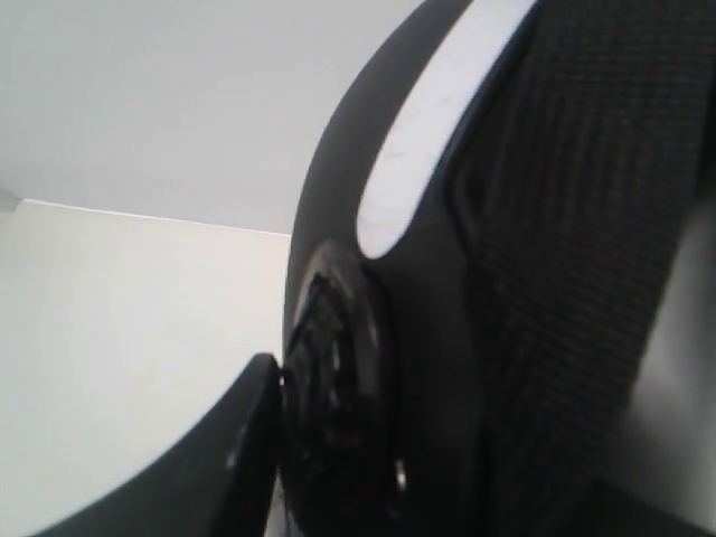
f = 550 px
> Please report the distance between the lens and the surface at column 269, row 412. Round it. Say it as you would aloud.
ten centimetres
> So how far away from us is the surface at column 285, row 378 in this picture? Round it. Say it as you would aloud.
eleven centimetres
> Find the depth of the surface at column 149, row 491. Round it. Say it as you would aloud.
seven centimetres
